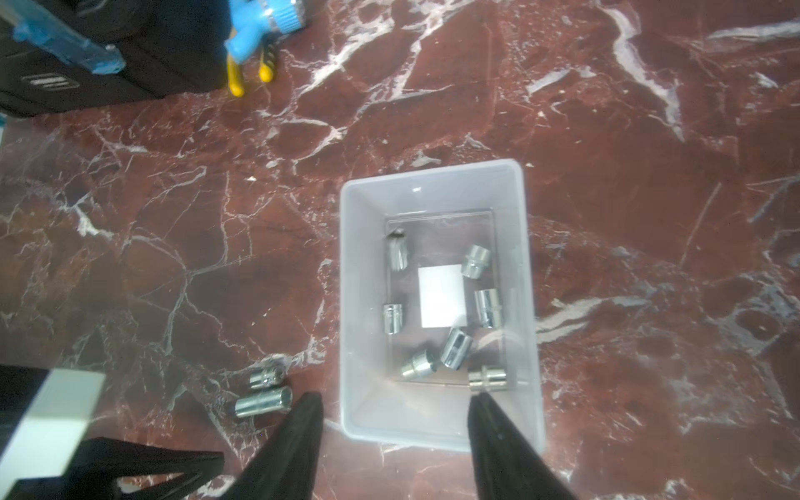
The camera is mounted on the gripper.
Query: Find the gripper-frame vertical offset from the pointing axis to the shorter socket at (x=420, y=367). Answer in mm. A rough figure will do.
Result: 89 mm down
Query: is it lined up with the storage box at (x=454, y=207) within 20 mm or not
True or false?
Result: false
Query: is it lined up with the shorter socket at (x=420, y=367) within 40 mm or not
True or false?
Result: false
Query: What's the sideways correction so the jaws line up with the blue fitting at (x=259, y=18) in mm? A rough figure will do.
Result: 131 mm left
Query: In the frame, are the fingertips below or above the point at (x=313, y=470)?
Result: above
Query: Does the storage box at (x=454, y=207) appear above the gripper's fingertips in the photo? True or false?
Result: true
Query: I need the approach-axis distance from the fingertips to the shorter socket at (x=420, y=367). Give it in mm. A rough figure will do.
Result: 95 mm
